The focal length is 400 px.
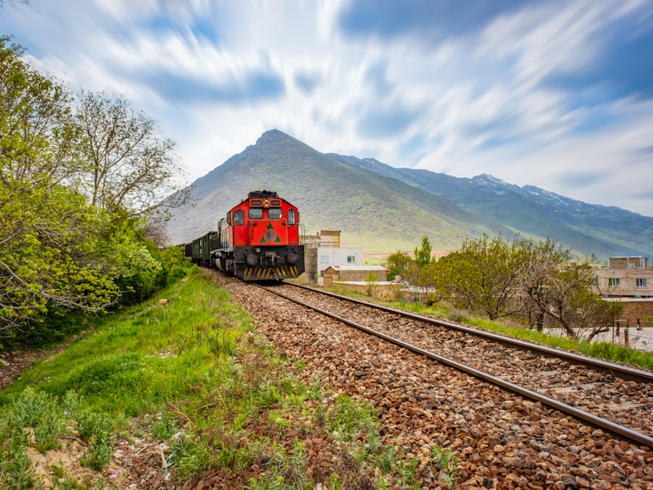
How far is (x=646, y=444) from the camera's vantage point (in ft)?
12.7

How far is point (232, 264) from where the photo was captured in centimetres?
2161

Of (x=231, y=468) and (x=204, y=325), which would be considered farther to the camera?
(x=204, y=325)

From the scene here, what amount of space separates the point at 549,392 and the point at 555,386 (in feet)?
1.37

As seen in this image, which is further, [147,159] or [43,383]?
[147,159]

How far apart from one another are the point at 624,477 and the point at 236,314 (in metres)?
9.54

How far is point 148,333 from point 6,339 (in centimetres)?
601

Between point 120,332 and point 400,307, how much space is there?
8.57 metres

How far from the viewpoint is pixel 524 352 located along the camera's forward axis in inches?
284

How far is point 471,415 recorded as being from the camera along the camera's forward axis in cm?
466

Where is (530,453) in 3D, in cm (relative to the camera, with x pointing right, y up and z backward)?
(193, -198, -384)

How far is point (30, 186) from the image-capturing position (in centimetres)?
854

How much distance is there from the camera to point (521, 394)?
516cm

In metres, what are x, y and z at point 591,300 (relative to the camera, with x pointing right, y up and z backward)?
(16.88, -3.57, -25.97)

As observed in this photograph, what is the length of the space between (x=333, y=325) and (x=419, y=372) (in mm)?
3896

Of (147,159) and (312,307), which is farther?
(147,159)

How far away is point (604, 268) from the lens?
6939cm

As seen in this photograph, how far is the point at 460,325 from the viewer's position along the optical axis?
980 cm

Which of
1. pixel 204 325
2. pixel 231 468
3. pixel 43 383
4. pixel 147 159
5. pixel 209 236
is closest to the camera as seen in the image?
pixel 231 468

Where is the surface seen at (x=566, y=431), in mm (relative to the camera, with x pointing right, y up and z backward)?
(2519, -1962, -4270)

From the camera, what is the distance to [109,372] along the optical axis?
22.1ft

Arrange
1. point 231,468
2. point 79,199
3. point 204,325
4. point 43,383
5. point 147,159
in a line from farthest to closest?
point 147,159 > point 79,199 > point 204,325 > point 43,383 > point 231,468

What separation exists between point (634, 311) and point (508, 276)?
30834mm
